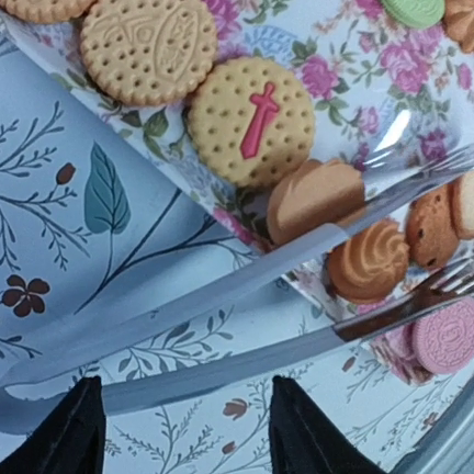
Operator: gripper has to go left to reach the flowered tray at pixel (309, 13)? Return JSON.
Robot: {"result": false}
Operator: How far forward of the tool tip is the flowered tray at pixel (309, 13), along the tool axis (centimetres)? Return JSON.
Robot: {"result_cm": 9.6}
